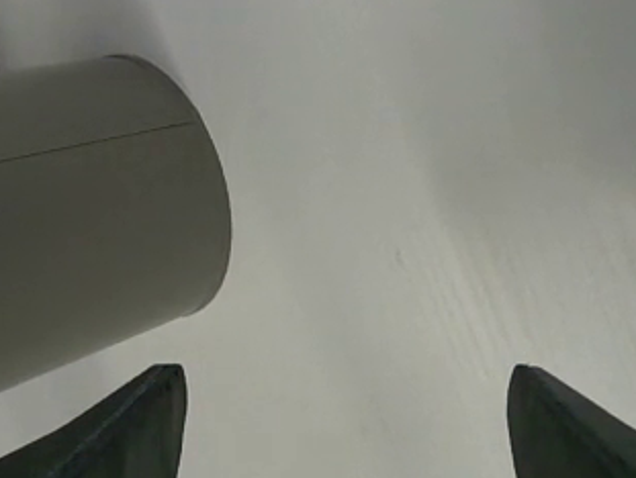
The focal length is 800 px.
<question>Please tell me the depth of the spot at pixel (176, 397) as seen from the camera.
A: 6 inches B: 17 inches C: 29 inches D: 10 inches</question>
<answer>A: 6 inches</answer>
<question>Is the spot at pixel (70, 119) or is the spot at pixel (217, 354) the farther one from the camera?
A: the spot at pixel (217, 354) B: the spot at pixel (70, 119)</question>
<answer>A: the spot at pixel (217, 354)</answer>
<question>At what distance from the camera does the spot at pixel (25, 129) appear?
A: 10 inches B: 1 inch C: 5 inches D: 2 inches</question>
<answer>A: 10 inches</answer>
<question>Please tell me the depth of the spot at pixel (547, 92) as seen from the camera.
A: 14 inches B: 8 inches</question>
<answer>B: 8 inches</answer>
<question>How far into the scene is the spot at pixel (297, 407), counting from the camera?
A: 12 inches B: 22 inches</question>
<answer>A: 12 inches</answer>
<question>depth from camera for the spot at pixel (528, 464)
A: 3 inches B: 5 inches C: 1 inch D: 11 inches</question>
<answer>B: 5 inches</answer>
